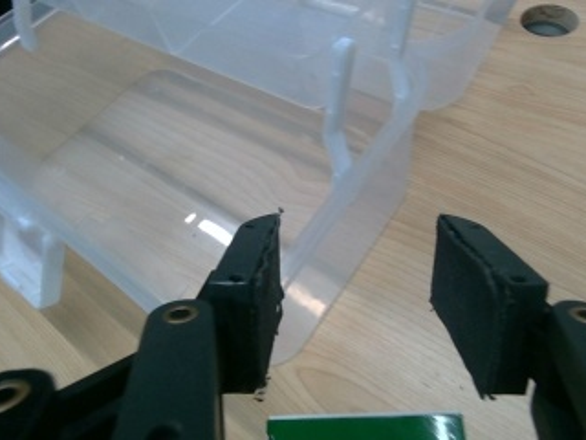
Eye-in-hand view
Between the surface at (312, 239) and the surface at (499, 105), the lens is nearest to the surface at (312, 239).
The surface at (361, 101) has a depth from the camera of 34.4 centimetres.
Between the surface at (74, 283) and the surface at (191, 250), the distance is 9.0 centimetres.
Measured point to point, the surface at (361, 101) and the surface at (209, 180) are 14.7 centimetres apart.
